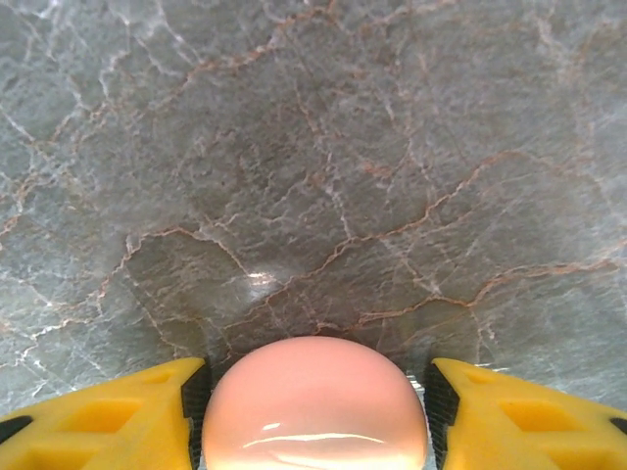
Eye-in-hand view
**Question:** Let me know the depth of the point at (580, 258).
**Answer:** That's 7.9cm.

**Question:** what is distance of the point at (558, 84) to the camera
**Answer:** Approximately 6.4cm.

**Question:** how far apart the point at (223, 198) and the point at (154, 187)
**Answer:** The distance is about 1.3cm.

**Question:** What's the depth of the point at (268, 130) in this frame?
**Answer:** The depth is 6.8cm.

**Question:** What's the depth to the point at (287, 140)?
**Answer:** I'd estimate 6.9cm.

